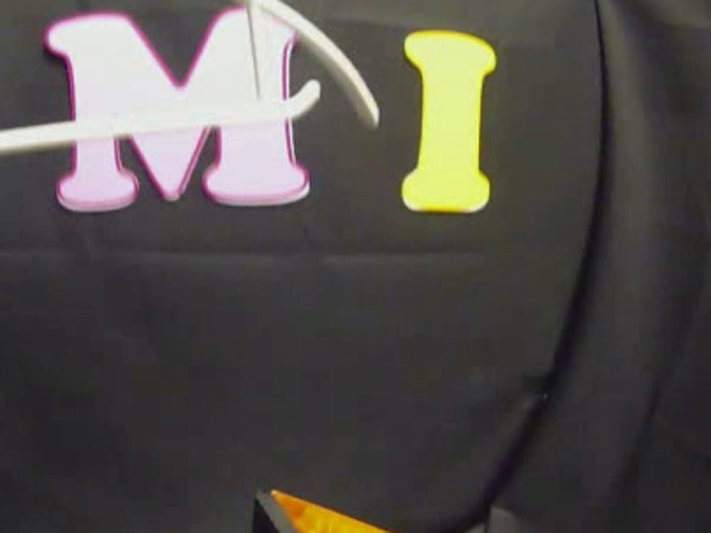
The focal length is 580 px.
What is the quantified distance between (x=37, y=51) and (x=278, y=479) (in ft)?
2.919

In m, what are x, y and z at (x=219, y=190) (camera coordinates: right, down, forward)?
(-0.184, -0.117, 0.749)

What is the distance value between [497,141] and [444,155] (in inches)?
4.45

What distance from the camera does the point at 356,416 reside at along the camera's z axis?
3.125 feet

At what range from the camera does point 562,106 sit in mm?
960

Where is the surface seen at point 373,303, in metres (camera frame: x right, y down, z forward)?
(0.031, 0.064, 0.892)

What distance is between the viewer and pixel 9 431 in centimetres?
74.2

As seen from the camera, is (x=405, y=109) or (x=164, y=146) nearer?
(x=164, y=146)

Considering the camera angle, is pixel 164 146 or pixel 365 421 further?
pixel 365 421

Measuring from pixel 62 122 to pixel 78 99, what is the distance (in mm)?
43

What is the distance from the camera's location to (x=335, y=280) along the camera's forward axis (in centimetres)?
85.6

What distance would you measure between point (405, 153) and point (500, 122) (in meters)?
0.200

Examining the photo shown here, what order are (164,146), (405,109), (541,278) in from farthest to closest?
(541,278)
(405,109)
(164,146)

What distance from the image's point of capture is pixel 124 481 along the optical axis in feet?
2.789

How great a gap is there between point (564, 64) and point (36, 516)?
1353 millimetres

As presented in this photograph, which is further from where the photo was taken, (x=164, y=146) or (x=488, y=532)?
(x=488, y=532)

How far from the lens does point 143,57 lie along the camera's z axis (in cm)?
67.5

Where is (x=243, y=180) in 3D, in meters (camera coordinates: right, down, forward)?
(-0.151, -0.134, 0.760)

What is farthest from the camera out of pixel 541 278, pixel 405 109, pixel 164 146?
pixel 541 278

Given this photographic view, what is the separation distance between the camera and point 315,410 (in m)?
0.919

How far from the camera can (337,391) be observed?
0.920m

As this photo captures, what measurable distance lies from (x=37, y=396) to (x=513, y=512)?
1082 mm

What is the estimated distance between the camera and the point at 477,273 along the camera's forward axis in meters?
0.955
